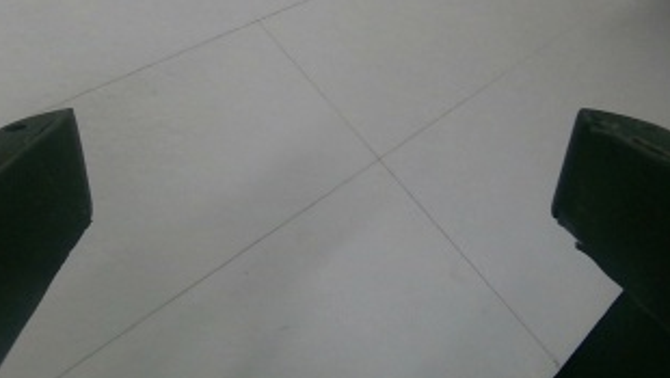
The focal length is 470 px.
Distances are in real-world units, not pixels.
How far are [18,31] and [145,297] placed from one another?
0.13 metres

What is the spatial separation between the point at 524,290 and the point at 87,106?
19.6cm

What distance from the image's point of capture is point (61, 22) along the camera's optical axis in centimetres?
19.6

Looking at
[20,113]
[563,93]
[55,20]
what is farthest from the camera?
[563,93]

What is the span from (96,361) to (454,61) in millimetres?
214

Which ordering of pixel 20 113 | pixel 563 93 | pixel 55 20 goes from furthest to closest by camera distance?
pixel 563 93 > pixel 55 20 > pixel 20 113

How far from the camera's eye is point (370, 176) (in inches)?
8.15

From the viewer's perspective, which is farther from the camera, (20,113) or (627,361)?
(627,361)

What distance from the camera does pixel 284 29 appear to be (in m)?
0.23

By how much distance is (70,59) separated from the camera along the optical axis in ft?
0.62

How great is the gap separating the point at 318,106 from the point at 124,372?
13.3 centimetres

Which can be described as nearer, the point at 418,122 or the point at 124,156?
the point at 124,156

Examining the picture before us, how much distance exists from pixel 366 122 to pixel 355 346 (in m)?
0.10

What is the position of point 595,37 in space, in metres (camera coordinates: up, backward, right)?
(0.092, -0.293, 0.156)

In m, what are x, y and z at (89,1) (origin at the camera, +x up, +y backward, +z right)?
(0.088, -0.205, -0.114)

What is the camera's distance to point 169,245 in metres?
0.17

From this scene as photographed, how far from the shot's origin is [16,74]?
0.589 ft

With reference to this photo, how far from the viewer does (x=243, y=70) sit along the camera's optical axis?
8.36 inches

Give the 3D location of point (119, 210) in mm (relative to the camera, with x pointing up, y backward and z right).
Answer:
(-8, -169, -80)

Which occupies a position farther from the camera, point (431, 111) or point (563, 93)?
point (563, 93)

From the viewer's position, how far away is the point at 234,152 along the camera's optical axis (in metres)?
0.19

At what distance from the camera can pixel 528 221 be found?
8.67 inches

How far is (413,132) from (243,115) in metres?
0.08
